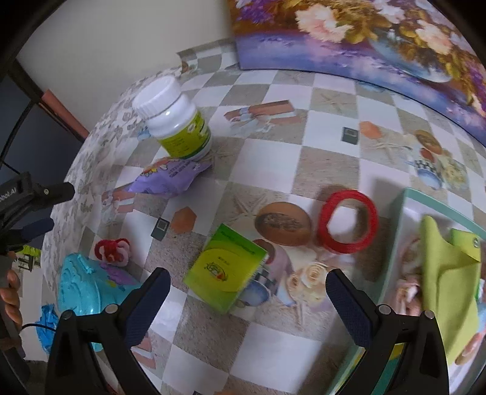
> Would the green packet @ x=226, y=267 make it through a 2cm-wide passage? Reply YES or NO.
NO
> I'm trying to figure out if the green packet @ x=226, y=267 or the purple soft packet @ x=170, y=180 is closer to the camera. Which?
The green packet
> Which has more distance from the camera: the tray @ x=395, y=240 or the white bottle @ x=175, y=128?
The white bottle
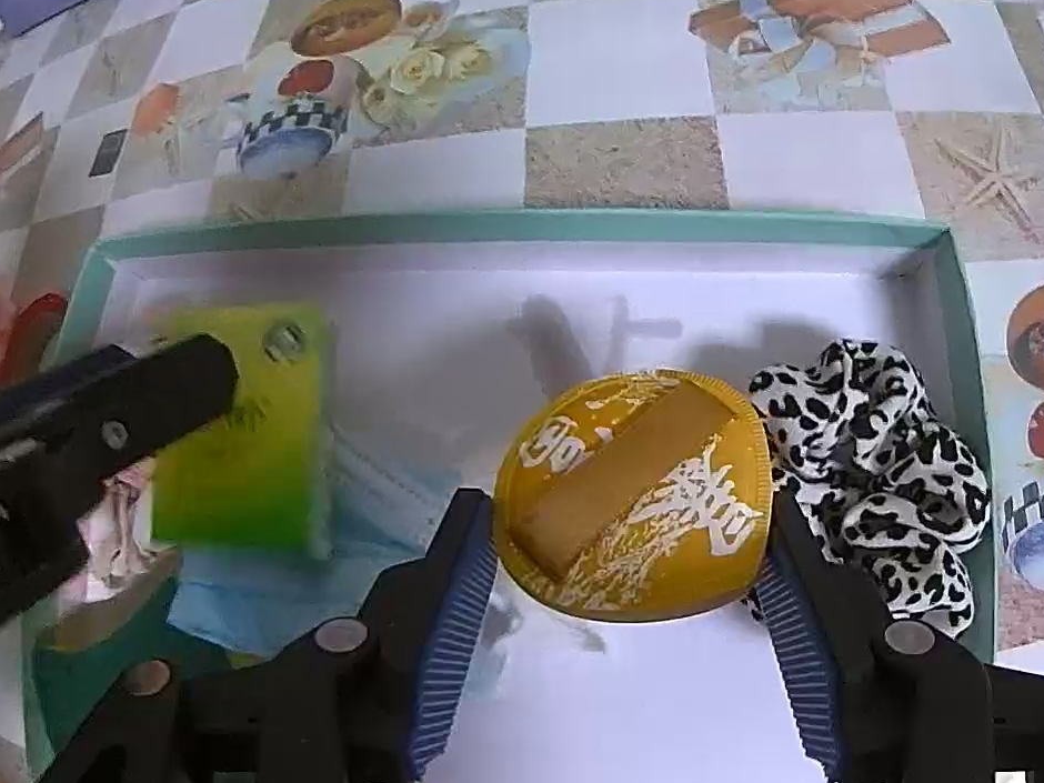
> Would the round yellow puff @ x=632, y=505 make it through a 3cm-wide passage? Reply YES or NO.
NO
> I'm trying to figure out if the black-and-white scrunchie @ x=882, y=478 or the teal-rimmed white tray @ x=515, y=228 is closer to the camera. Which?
The black-and-white scrunchie
